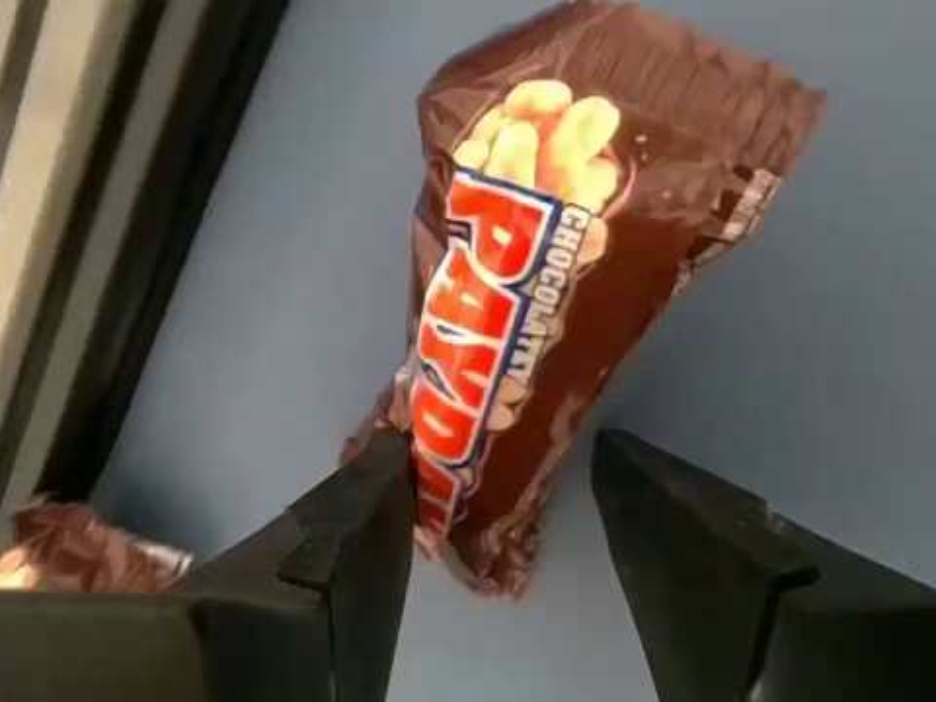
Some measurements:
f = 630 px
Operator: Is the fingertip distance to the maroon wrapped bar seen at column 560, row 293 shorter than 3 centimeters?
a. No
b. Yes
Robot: a
